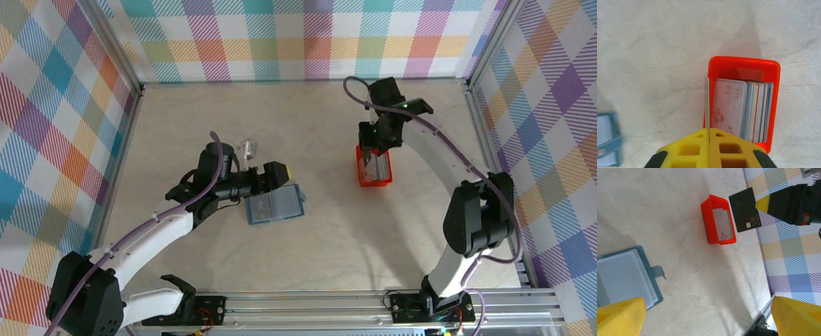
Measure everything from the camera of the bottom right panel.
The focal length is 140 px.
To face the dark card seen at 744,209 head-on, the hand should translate 0.082 metres to the right and 0.025 metres up.
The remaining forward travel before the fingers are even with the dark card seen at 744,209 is 0.242 metres.
